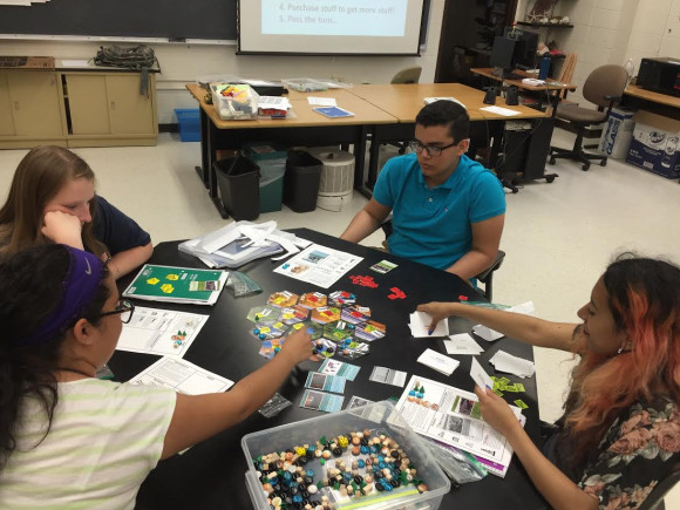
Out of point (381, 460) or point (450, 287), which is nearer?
point (381, 460)

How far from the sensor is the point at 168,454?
1024 millimetres

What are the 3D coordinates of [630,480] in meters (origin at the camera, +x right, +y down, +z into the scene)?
(0.55, 0.43, 1.06)

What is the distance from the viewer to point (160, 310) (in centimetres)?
168

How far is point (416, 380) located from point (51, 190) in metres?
1.21

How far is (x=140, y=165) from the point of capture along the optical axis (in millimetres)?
4962

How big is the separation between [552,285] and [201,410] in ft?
9.47

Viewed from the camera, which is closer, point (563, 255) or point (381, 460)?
point (381, 460)

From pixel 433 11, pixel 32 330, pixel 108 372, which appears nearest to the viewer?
pixel 32 330

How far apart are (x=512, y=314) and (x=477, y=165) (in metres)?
0.84

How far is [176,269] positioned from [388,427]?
0.98 metres

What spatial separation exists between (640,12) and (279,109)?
517 cm

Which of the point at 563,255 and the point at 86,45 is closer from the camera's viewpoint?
the point at 563,255

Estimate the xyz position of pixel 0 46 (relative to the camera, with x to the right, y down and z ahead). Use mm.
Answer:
(-3063, -1883, 5028)

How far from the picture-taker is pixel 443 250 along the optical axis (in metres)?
2.30

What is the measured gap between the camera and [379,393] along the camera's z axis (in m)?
1.40

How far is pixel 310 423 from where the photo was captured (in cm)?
123

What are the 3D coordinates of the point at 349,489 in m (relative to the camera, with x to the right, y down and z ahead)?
(0.02, 0.47, 1.12)

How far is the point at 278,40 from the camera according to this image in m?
5.66

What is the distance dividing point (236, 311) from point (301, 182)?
8.53ft

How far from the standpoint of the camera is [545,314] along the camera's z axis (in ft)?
10.4

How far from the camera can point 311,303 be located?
1733 millimetres

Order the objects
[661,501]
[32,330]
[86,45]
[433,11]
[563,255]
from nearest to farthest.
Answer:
1. [32,330]
2. [661,501]
3. [563,255]
4. [86,45]
5. [433,11]
